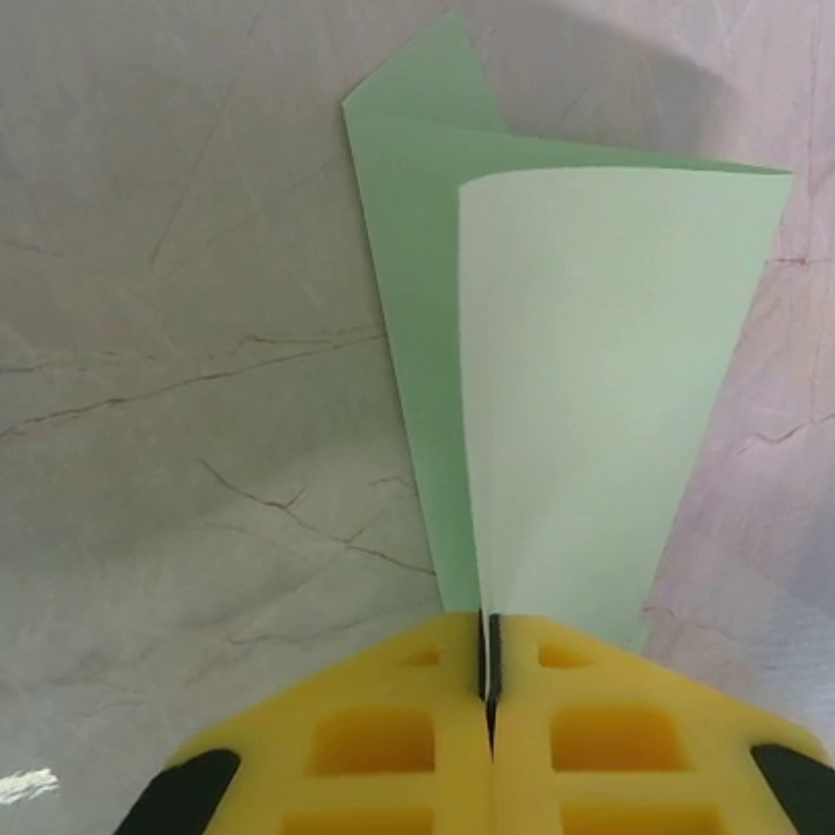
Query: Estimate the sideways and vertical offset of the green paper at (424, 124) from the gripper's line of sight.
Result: Left by 0.008 m / up by 0.053 m
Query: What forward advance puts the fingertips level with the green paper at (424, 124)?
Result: About 0.038 m
